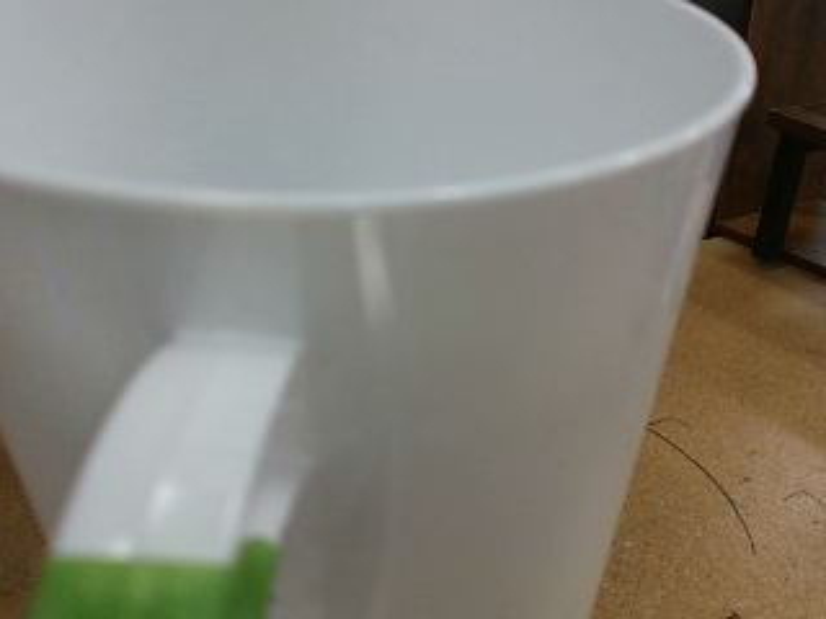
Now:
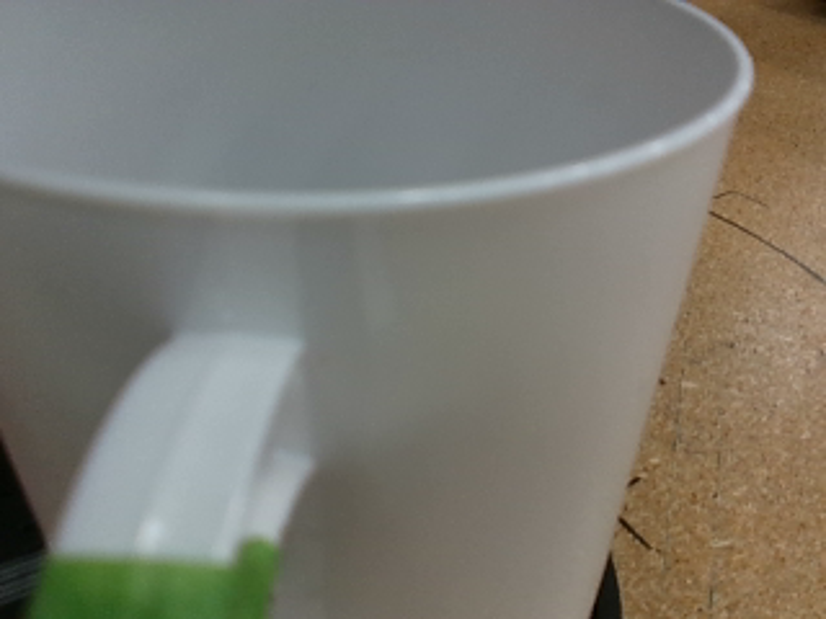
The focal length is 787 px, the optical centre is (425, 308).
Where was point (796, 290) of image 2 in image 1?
[698, 487]
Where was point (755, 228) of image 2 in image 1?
[680, 444]
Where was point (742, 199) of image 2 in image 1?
[675, 423]
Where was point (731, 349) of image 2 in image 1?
[654, 523]
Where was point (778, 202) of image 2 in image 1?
[698, 426]
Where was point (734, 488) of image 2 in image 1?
[644, 601]
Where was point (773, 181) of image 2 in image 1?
[697, 410]
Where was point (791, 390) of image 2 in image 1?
[683, 548]
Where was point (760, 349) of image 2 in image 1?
[670, 524]
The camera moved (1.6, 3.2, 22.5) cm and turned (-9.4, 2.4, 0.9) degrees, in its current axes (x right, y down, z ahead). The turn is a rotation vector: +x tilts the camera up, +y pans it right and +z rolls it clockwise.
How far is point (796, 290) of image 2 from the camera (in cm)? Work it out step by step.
Same point in image 1: (698, 487)
Lens distortion: small
Corrected for the turn = (698, 487) rotated by (9.4, -2.4, -0.9) degrees = (658, 350)
Disparity in x = 658 - 796 = -138 px
Pixels from centre = 658 - 425 = 233 px
Depth = (focal length · move right - pixels from centre · move ahead) / disparity = (787 · 1.6 - 233 · 22.5) / (-138) = (1259.2 - 5242.5) / (-138) = -3983.3 / (-138) = 28.9 cm
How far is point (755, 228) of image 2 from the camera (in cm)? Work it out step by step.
Same point in image 1: (680, 444)
Lens distortion: small
Corrected for the turn = (680, 444) rotated by (9.4, -2.4, -0.9) degrees = (642, 309)
Disparity in x = 642 - 755 = -113 px
Pixels from centre = 642 - 425 = 217 px
Depth = (focal length · move right - pixels from centre · move ahead) / disparity = (787 · 1.6 - 217 · 22.5) / (-113) = (1259.2 - 4882.5) / (-113) = -3623.3 / (-113) = 32.1 cm
